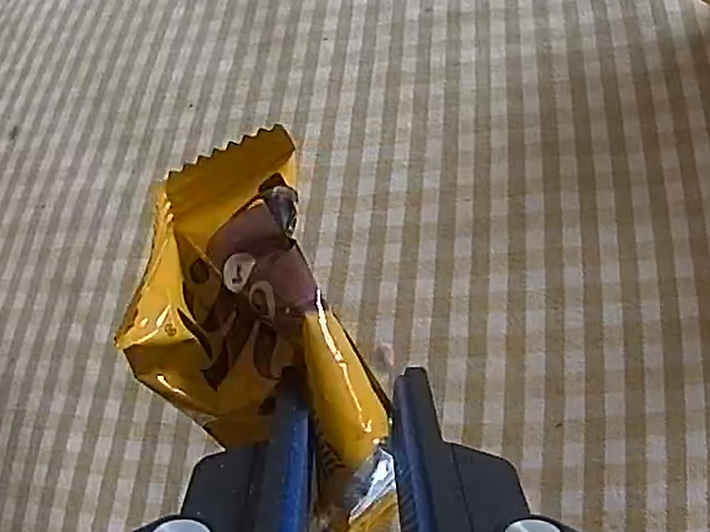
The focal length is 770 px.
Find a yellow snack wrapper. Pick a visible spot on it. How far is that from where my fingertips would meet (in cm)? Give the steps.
Where the fingertips would meet: at (348, 418), depth ≈ 12.9 cm
Yellow snack wrapper: at (227, 309), depth ≈ 11.3 cm
Ahead = object depth - fingertip depth = 11.3 - 12.9 = -1.6 cm
Right of the fingertips ≈ -1.8 cm
Down from the fingertips ≈ -2.1 cm
Distance = √(ahead² + right² + down²) = √((-1.6)² + (-1.8)² + (-2.1)²) = 3.2 cm
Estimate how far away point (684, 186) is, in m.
0.204
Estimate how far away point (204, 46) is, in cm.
29.7
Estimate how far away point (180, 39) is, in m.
0.303
